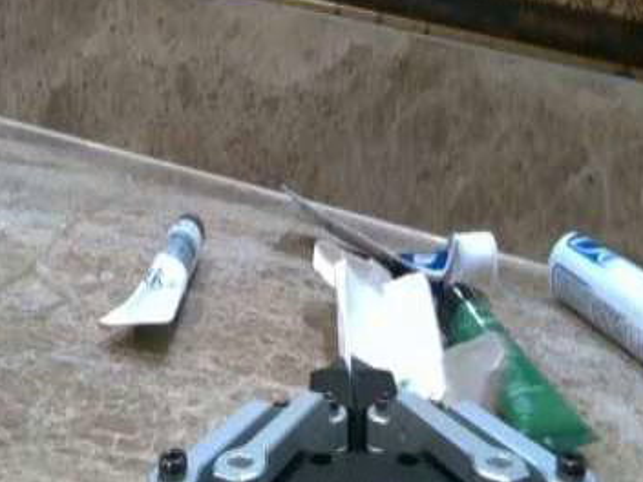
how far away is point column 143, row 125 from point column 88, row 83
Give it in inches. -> 2.4 inches
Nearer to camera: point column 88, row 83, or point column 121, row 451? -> point column 121, row 451
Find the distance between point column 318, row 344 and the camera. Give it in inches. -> 12.6 inches
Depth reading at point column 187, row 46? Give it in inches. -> 20.2 inches
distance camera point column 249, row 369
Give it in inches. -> 11.3 inches
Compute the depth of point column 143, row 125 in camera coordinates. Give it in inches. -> 21.0 inches
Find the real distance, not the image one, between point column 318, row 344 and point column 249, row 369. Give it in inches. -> 1.9 inches
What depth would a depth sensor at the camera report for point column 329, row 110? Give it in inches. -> 19.6 inches
